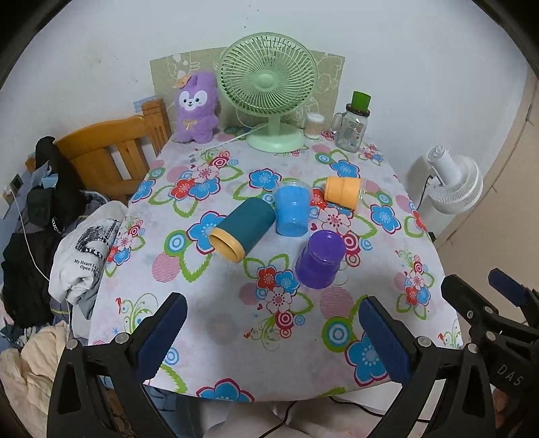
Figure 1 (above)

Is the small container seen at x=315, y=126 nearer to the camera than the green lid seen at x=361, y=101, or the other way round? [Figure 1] the green lid
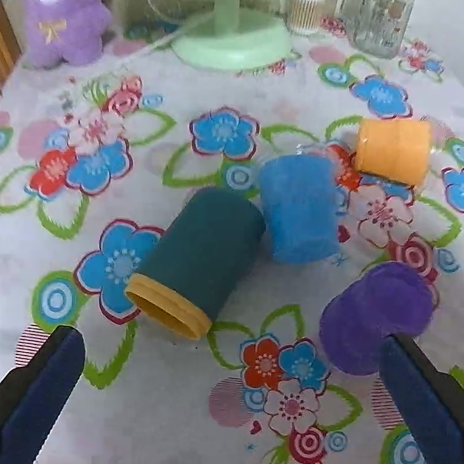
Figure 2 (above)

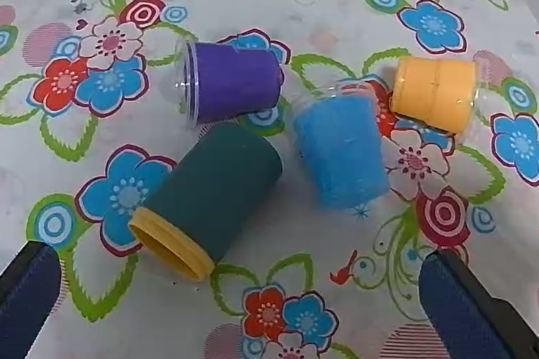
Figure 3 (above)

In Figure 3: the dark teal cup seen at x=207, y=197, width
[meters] around 0.063 metres
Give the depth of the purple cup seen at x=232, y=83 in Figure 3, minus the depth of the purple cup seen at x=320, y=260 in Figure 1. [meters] 0.084 metres
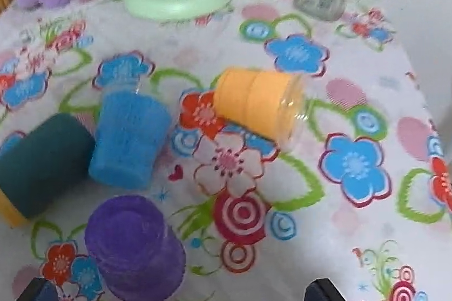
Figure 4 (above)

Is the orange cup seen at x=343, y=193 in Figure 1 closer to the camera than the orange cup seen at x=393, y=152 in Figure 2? no
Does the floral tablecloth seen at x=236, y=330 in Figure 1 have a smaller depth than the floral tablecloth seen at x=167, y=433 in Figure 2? no
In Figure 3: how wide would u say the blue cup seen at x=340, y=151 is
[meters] around 0.062 metres
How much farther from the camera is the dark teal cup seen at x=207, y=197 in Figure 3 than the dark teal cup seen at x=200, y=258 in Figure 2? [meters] 0.041 metres
